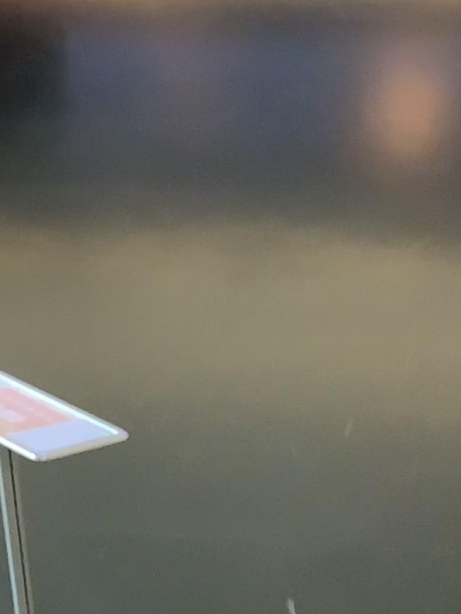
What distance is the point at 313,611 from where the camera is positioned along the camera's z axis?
347 centimetres

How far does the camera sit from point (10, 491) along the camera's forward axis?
9.45 ft

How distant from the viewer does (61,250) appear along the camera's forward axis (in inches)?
194

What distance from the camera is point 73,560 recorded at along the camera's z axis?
11.8ft

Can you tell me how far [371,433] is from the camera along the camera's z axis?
405 cm

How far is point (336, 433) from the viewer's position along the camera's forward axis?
4042 millimetres

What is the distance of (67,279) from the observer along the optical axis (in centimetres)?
473

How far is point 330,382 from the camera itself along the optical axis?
167 inches
